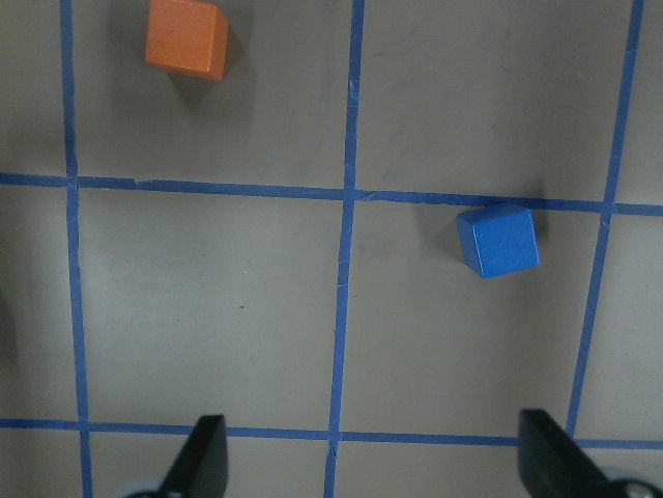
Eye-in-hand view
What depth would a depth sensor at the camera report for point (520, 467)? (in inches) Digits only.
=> 5.7
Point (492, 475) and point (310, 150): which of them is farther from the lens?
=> point (492, 475)
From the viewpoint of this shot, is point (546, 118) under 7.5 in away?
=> Nope
